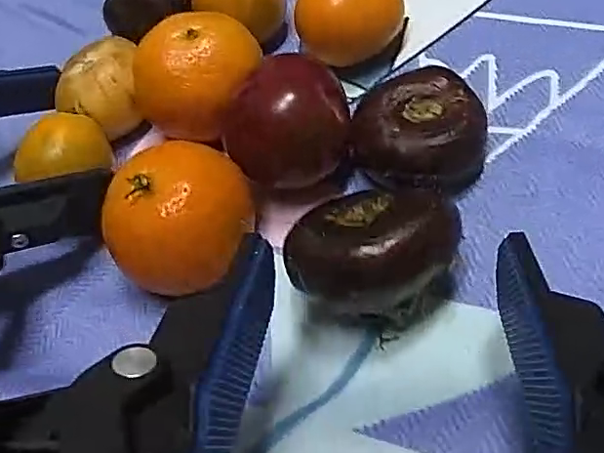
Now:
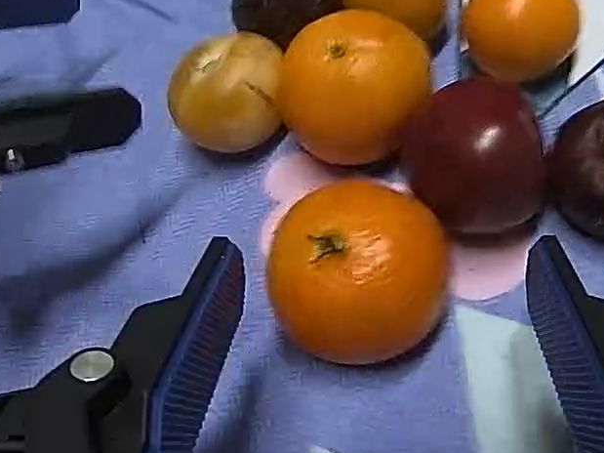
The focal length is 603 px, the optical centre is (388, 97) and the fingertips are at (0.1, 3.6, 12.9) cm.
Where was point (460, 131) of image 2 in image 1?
[262, 99]
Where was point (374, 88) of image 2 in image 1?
[204, 72]
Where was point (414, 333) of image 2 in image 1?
[218, 268]
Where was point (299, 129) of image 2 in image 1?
[148, 113]
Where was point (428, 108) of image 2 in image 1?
[249, 87]
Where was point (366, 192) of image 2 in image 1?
[180, 152]
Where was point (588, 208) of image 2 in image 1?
[378, 163]
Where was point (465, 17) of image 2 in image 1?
[297, 12]
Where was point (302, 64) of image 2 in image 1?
[148, 58]
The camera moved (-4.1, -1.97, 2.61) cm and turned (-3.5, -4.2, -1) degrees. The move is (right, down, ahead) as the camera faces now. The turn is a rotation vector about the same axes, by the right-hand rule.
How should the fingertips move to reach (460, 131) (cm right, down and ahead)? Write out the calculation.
Same point in image 1: (262, 99)
Lens distortion: small
Corrected for the turn = (262, 99) rotated by (3.5, 4.2, 1) degrees = (308, 61)
Parallax in x = 308 - 460 = -152 px
Pixels from centre = 308 - 388 = -80 px
Depth = (focal length * move right - pixels from centre * move ahead) / parallax = (603 * (-4.1) - (-80) * 2.61) / (-152) = (-2472.3 - (-208.8)) / (-152) = -2263.5 / (-152) = 14.9 cm
Right of the camera = (x - centre x) * depth / focal length = (460 - 388) * 14.9 / 603 = 1.8 cm
Down from the camera = (y - centre y) * depth / focal length = (131 - 97) * 14.9 / 603 = 0.8 cm
From the fingertips = (right, down, depth) - fingertips = (1.8, 0.8, 14.9) - (0.1, 3.6, 12.9) = (1.7, -2.8, 2.0) cm
Would the fingertips close on that exact spot? no
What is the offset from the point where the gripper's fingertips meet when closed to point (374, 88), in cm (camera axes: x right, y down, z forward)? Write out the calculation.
Same point in image 1: (204, 72)
Lens distortion: small
Corrected for the turn = (204, 72) rotated by (3.5, 4.2, 1) degrees = (251, 33)
Parallax in x = 251 - 374 = -123 px
Pixels from centre = 251 - 388 = -137 px
Depth = (focal length * move right - pixels from centre * move ahead) / parallax = (603 * (-4.1) - (-137) * 2.61) / (-123) = (-2472.3 - (-357.57)) / (-123) = -2114.73 / (-123) = 17.2 cm
Right of the camera = (x - centre x) * depth / focal length = (374 - 388) * 17.2 / 603 = -0.4 cm
Down from the camera = (y - centre y) * depth / focal length = (88 - 97) * 17.2 / 603 = -0.3 cm
From the fingertips = (right, down, depth) - fingertips = (-0.4, -0.3, 17.2) - (0.1, 3.6, 12.9) = (-0.5, -3.9, 4.3) cm
Would the fingertips close on that exact spot? no
